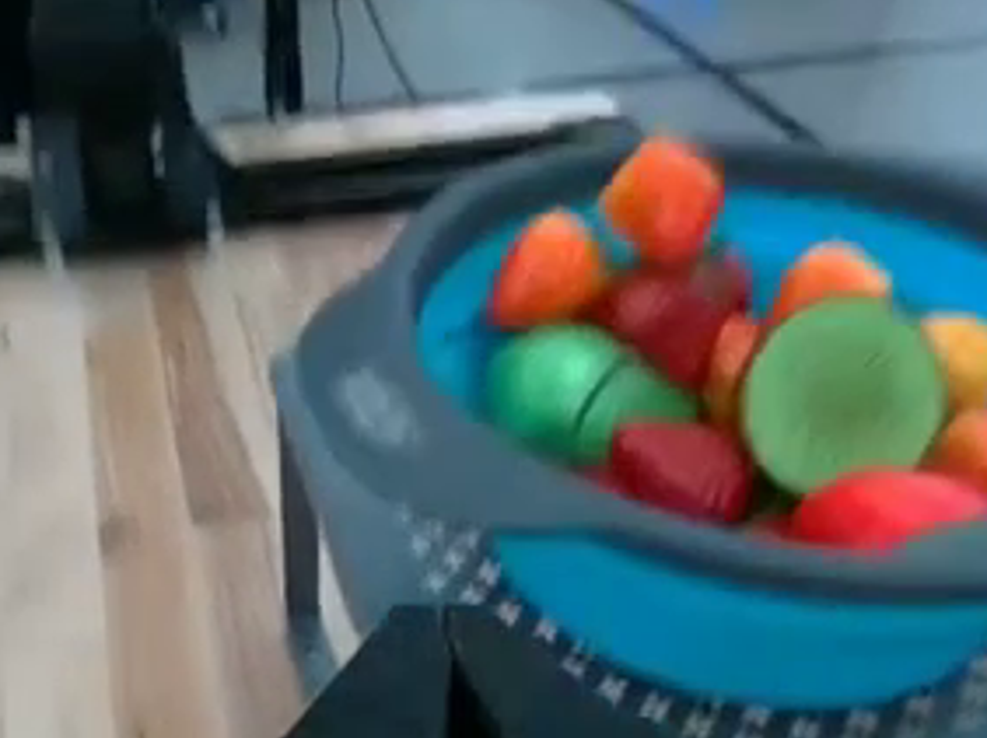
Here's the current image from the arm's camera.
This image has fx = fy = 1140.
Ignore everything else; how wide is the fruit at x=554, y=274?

About 31 millimeters, judging by the image.

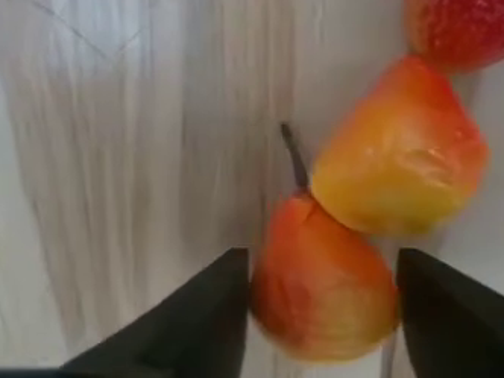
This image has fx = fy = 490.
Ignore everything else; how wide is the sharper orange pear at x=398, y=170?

About 30 millimeters, judging by the image.

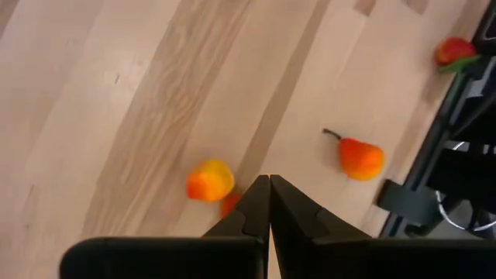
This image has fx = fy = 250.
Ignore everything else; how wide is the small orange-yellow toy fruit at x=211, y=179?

About 31 millimeters, judging by the image.

